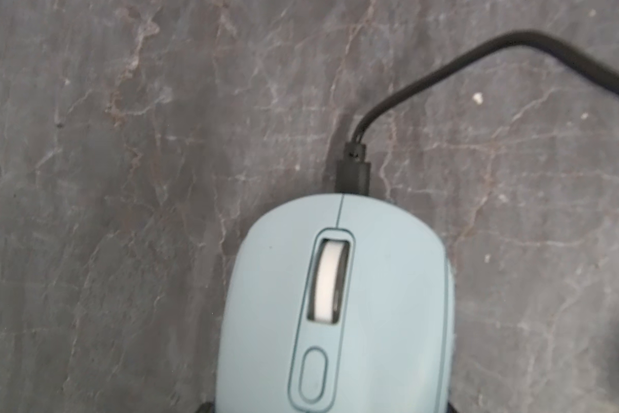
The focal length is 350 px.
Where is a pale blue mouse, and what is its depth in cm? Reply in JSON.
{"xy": [333, 336], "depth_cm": 7.6}
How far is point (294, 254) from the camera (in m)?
0.085
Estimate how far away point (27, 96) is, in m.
0.142
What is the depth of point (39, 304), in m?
0.137
